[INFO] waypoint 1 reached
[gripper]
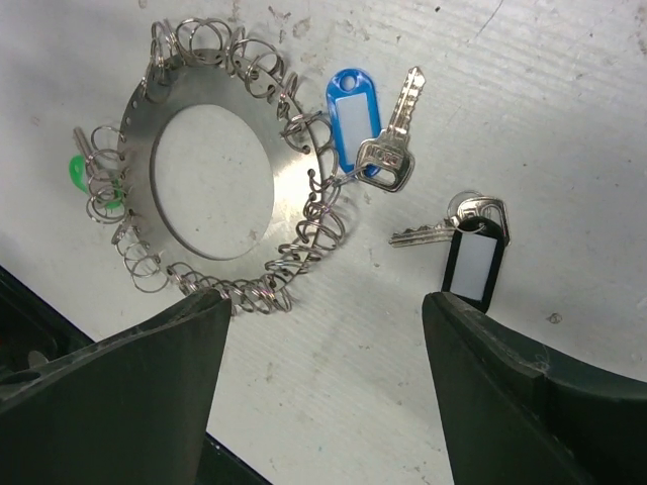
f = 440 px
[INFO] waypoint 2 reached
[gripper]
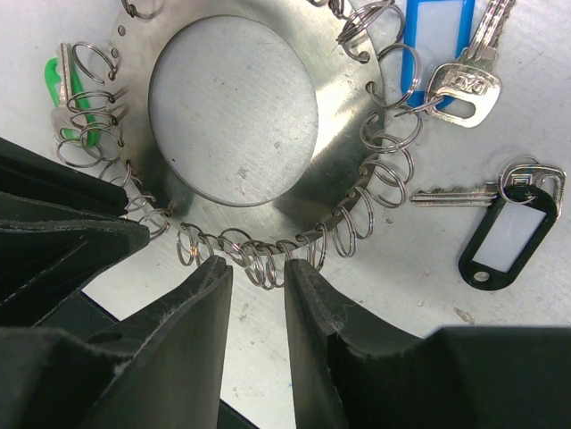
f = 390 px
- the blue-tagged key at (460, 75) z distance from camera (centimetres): 14
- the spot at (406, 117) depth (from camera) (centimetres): 15
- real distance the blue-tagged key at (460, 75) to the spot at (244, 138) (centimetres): 9
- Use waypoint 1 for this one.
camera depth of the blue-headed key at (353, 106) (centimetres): 20
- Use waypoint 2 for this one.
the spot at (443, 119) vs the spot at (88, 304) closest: spot at (443, 119)
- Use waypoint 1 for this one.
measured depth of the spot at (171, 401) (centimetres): 10
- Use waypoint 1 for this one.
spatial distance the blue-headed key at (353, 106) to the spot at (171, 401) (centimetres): 15
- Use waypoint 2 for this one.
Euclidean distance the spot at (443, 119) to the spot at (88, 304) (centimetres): 25
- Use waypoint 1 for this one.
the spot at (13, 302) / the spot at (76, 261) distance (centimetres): 9
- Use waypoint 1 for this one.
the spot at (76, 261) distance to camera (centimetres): 32
